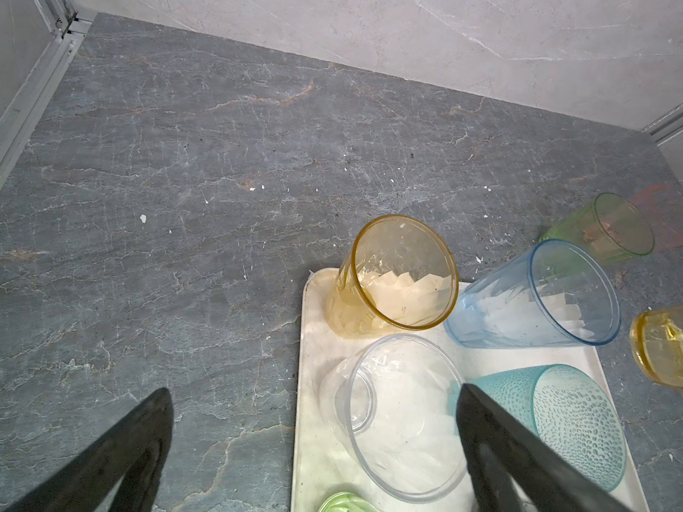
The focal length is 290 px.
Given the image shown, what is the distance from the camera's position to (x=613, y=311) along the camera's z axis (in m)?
0.258

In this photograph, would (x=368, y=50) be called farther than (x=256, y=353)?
Yes

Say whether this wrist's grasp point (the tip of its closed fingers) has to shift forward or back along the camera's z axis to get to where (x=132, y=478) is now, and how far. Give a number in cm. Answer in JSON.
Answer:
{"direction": "back", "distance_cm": 1.9}

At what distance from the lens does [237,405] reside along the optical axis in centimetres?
27.5

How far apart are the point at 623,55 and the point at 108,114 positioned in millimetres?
850

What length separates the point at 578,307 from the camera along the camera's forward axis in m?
0.279

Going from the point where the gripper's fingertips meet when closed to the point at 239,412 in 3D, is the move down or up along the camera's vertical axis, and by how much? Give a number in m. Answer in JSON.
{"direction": "down", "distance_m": 0.094}

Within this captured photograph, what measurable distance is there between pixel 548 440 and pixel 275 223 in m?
0.312

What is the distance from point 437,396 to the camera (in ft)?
0.708

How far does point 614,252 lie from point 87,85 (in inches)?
28.23

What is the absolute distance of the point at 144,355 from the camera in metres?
0.266

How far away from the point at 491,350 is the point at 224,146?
423mm

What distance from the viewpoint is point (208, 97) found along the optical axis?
1.305 ft

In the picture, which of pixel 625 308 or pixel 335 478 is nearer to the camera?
pixel 335 478

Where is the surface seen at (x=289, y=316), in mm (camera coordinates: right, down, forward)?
(-59, 63, 320)

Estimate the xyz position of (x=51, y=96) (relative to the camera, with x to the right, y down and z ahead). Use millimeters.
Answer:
(-378, -194, 333)

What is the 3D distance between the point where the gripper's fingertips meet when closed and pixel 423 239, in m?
0.169

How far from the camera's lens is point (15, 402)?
0.226 m

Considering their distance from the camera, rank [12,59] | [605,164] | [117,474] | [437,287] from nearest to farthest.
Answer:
[117,474], [437,287], [12,59], [605,164]

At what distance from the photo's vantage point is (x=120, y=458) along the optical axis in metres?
0.069

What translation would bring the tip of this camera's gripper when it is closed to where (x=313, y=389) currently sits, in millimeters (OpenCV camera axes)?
(-21, 81, 201)

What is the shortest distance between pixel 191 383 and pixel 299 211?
0.217 metres

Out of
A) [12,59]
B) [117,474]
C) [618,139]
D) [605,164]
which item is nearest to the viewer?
[117,474]

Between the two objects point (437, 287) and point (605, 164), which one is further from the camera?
point (605, 164)

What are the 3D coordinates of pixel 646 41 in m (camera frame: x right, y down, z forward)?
(0.521, -0.347, 0.530)

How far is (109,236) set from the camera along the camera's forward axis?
0.965ft

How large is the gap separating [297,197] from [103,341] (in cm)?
25.7
